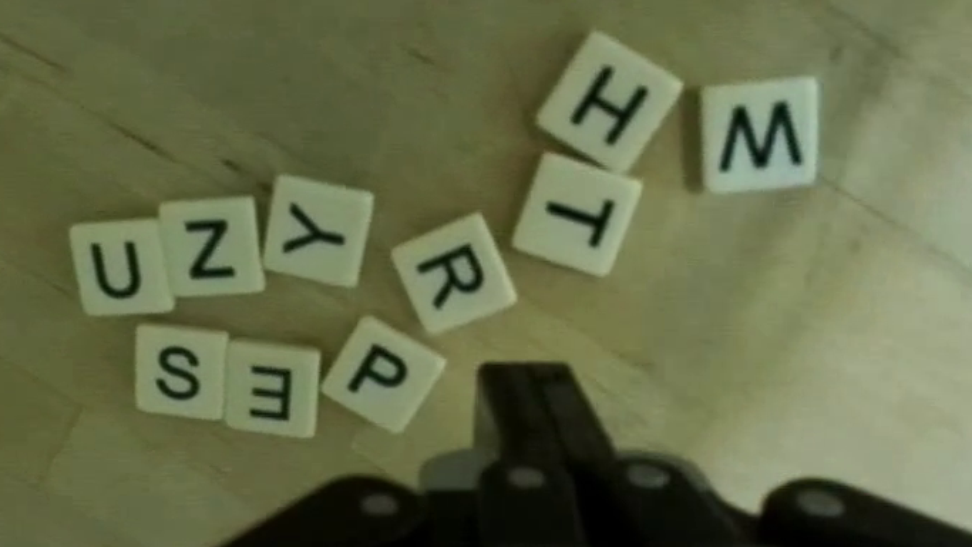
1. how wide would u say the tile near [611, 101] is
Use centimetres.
~1.9 centimetres.
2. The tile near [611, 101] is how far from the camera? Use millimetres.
~183 millimetres.
